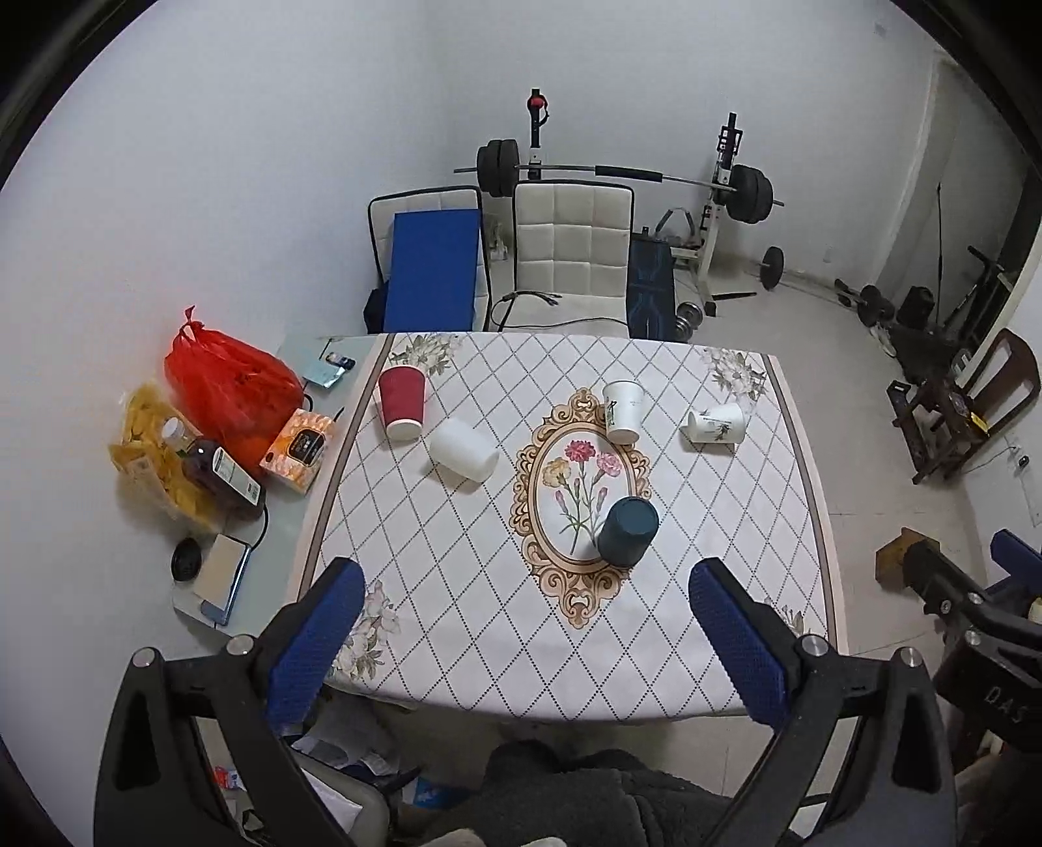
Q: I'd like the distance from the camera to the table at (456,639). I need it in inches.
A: 19.4 in
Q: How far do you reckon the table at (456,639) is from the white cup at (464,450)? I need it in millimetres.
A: 272 mm
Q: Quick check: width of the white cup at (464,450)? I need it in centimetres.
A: 7.0 cm
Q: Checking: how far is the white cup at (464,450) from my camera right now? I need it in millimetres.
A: 589 mm
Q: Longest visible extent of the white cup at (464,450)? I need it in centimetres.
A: 10.6 cm
